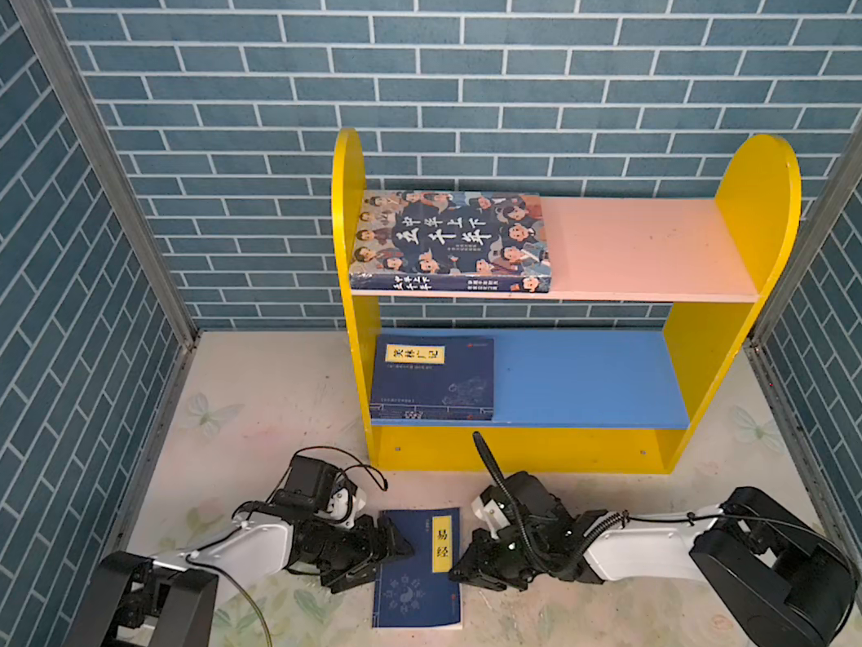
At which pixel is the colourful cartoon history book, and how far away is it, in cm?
(406, 241), 73.6 cm
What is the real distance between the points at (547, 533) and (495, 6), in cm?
70.9
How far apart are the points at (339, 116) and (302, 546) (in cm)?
65.5
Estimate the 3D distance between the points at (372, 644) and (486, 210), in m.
0.620
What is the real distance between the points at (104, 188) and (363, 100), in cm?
46.3
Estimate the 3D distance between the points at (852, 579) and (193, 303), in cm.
119.4
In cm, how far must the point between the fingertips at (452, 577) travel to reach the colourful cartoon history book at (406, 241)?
49.3
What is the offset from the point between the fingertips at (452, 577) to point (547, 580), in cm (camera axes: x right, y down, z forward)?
14.3, 0.6, 0.5
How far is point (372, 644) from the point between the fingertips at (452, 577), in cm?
14.7
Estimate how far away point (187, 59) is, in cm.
88.0
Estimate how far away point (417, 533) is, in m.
0.955
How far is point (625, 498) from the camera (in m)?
1.003
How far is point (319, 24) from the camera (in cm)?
84.1
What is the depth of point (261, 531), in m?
0.621
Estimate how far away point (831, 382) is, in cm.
105.2
